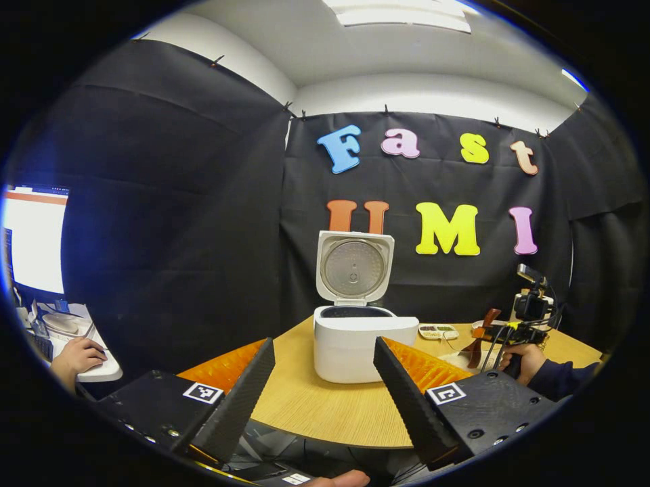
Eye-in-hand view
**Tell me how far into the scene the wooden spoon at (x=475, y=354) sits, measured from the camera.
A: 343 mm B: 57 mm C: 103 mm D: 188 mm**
A

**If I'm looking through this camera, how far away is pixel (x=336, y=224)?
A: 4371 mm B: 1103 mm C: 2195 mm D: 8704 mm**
B

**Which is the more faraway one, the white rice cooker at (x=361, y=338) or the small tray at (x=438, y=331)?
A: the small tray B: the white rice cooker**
A

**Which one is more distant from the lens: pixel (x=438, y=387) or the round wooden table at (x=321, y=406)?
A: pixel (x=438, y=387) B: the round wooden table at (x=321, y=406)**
B

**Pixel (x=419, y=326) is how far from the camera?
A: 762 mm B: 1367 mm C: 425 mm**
A

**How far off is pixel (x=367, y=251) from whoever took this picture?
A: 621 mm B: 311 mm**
A

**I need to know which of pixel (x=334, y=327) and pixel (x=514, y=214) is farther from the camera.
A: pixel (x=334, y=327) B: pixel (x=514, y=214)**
B

